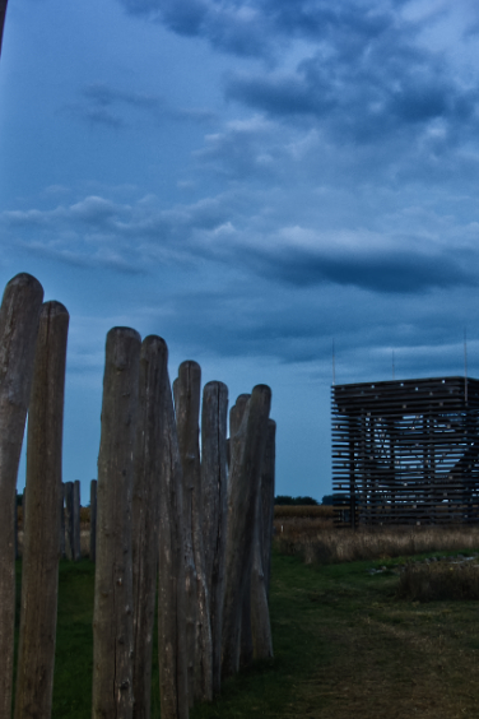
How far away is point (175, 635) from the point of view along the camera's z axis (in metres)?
7.01

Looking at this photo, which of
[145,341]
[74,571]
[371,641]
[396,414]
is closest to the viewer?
[145,341]

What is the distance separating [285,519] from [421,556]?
19705 mm

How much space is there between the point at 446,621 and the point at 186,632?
22.6 ft

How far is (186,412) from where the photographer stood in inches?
306

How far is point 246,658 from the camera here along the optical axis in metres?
9.74

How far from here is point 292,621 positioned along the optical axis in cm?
1337

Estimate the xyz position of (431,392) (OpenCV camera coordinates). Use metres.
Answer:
(6.83, 1.17, 35.41)

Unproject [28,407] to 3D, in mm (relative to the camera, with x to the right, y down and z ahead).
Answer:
(-1145, 260, 5232)

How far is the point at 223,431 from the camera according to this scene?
8714 mm

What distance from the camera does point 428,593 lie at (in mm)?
15869

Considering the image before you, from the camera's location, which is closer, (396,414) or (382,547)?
(382,547)

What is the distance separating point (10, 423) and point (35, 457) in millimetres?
697

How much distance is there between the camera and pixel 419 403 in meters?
35.6

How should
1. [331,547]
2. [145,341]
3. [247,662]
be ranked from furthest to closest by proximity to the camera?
[331,547], [247,662], [145,341]

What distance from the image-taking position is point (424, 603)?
1531 centimetres

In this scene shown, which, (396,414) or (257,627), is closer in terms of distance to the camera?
(257,627)

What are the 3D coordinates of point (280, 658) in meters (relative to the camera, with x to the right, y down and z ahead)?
(0.43, 3.14, 10.31)

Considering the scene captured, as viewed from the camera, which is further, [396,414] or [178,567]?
[396,414]

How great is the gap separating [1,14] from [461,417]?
3246 cm

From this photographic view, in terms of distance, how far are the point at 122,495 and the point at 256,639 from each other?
4512 mm

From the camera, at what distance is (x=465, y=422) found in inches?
1391

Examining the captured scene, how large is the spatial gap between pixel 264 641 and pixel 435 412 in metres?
26.5
